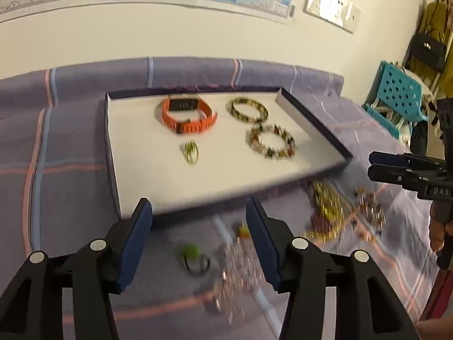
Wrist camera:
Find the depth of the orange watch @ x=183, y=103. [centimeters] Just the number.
29.8
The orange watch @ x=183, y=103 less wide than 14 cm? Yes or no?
Yes
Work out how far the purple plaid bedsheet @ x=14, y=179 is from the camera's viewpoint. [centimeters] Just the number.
16.9
